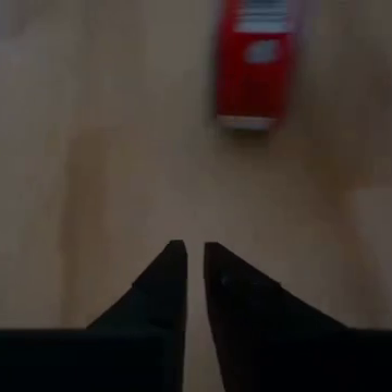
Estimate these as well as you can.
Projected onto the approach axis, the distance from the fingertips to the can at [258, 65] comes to 0.068 metres.
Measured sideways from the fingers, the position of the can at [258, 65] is 0.030 metres to the right.
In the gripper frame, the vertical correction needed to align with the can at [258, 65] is 0.058 metres up.
